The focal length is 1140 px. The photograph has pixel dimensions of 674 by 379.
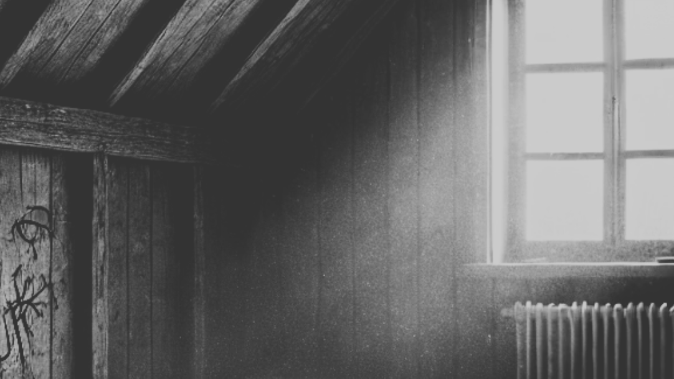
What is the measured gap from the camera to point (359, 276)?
5483 mm

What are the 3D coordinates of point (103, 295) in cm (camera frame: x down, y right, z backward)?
(43, -94, -457)

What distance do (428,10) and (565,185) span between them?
104 centimetres

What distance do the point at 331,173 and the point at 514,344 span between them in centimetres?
120

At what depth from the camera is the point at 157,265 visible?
16.5 feet

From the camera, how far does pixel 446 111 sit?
5.38m

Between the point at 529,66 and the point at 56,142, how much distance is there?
7.51 ft

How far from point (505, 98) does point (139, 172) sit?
1754 mm

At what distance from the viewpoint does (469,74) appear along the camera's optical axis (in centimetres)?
534

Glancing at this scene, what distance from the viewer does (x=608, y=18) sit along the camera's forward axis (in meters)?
5.28

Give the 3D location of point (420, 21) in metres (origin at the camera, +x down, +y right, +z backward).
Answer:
(-0.79, 0.39, -5.44)

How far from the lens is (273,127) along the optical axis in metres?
5.61

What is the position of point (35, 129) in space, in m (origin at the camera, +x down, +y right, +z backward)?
(-0.22, -1.10, -4.17)

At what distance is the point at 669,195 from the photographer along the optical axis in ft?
16.9

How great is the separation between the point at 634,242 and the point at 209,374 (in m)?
2.07

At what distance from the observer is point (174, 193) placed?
517 cm

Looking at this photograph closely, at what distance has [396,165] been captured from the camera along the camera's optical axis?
546cm

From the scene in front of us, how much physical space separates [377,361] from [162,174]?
136cm
